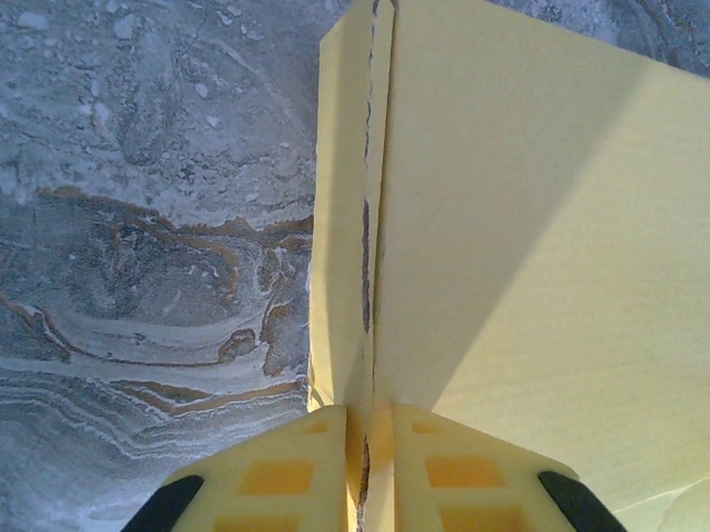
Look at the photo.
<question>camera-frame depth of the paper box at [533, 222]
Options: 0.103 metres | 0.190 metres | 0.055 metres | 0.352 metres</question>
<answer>0.103 metres</answer>
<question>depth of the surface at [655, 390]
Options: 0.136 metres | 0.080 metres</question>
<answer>0.136 metres</answer>
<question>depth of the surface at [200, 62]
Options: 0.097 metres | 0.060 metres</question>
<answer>0.097 metres</answer>
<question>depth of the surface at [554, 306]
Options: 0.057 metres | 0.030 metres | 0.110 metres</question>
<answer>0.110 metres</answer>
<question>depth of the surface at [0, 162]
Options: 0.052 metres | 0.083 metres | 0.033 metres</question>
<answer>0.083 metres</answer>
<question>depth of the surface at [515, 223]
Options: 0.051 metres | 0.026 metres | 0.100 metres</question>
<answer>0.100 metres</answer>
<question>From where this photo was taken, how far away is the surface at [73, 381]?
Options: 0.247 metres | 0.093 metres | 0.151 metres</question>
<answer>0.093 metres</answer>
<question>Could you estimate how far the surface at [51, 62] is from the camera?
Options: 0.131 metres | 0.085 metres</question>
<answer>0.085 metres</answer>
